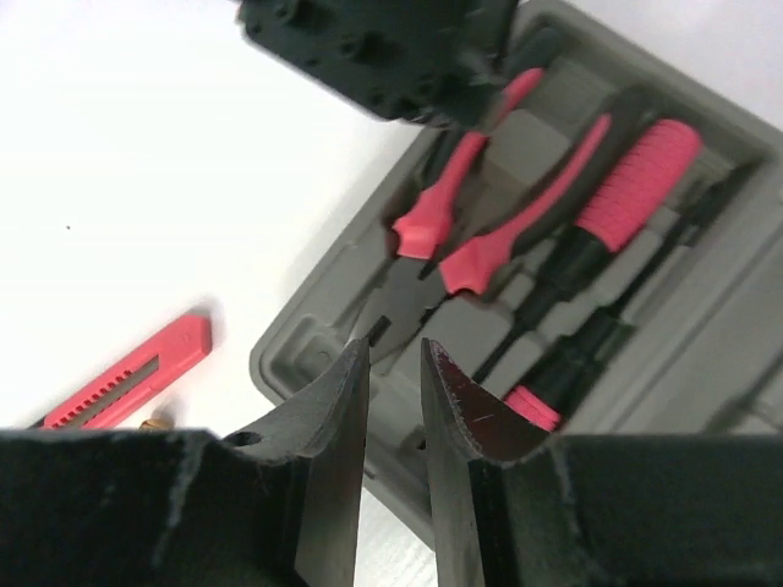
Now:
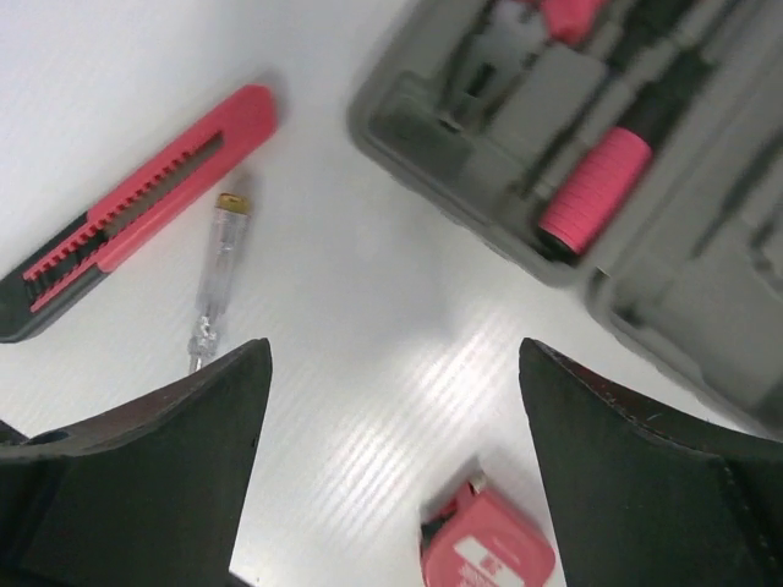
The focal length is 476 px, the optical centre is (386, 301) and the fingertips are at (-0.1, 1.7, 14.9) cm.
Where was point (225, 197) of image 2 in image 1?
[149, 422]
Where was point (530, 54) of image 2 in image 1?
[426, 310]
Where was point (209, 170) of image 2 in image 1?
[147, 387]
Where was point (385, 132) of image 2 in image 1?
[286, 372]
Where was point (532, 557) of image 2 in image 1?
out of view
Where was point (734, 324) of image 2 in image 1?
out of view
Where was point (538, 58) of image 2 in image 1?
[434, 313]
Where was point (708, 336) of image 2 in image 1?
out of view
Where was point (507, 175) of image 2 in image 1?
[412, 418]
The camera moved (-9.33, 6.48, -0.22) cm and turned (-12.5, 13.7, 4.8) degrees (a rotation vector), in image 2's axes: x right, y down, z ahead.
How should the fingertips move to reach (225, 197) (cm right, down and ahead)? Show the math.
Match in image 1: (149, 422)
Lens distortion: small
Without the rotation = (149, 422) rotated by (12.5, -13.7, -4.8) degrees = (7, 353)
Parallax in x = 7 - 225 = -218 px
Pixels from centre = 7 - 386 = -379 px
Depth = (focal length * move right - pixels from centre * move ahead) / parallax = (476 * (-9.33) - (-379) * (-0.22)) / (-218) = (-4441.08 - 83.38) / (-218) = -4524.46 / (-218) = 20.8 cm
Right of the camera = (x - centre x) * depth / focal length = (225 - 386) * 20.8 / 476 = -7.0 cm
Down from the camera = (y - centre y) * depth / focal length = (197 - 301) * 20.8 / 476 = -4.5 cm
Offset = (right, down, depth) - fingertips = (-7.0, -4.5, 20.8) - (-0.1, 1.7, 14.9) = (-6.9, -6.2, 5.9) cm
Between the fingers? no
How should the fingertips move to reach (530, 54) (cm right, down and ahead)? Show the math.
Match in image 1: (426, 310)
Lens distortion: small
Without the rotation = (426, 310) rotated by (12.5, -13.7, -4.8) degrees = (307, 205)
Parallax in x = 307 - 530 = -223 px
Pixels from centre = 307 - 386 = -79 px
Depth = (focal length * move right - pixels from centre * move ahead) / parallax = (476 * (-9.33) - (-79) * (-0.22)) / (-223) = (-4441.08 - 17.38) / (-223) = -4458.46 / (-223) = 20.0 cm
Right of the camera ~ 6.2 cm
Down from the camera ~ -10.6 cm
Offset = (right, down, depth) - fingertips = (6.2, -10.6, 20.0) - (-0.1, 1.7, 14.9) = (6.3, -12.3, 5.1) cm
Between the fingers? no
